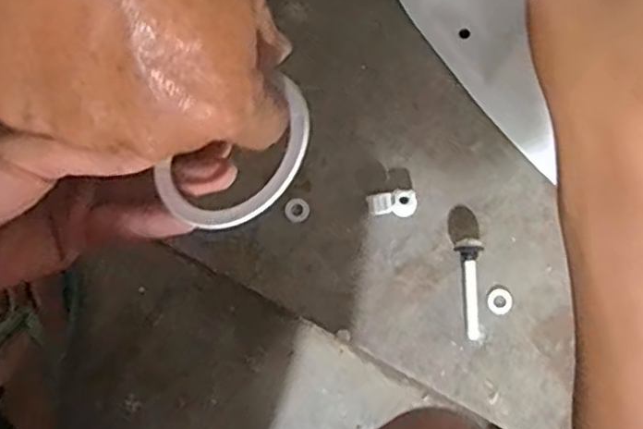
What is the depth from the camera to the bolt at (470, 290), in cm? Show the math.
Opposite edges: (468, 238), (467, 339)
True span across the view ~ 8.6 cm
Span in pixels = sqrt((468 - 467)**2 + (339 - 238)**2) = 101 px
Focal length ~ 670 px
Distance from the camera = focal length * true span / span in pixels = 670 * 8.6 / 101 = 57.0 cm
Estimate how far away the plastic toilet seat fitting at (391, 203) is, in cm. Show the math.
Opposite edges: (366, 201), (417, 204)
True span across the view ~ 4.5 cm
Span in pixels = sqrt((417 - 366)**2 + (204 - 201)**2) = 51 px
Distance from the camera = focal length * true span / span in pixels = 670 * 4.5 / 51 = 59.1 cm
